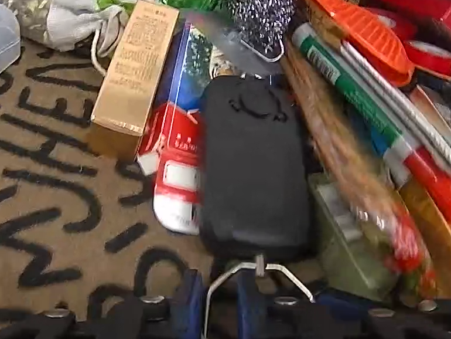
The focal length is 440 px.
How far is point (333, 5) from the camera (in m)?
0.230
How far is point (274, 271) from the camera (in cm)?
16.9
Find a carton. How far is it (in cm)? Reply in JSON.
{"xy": [127, 90], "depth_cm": 18.9}
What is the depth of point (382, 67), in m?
0.226
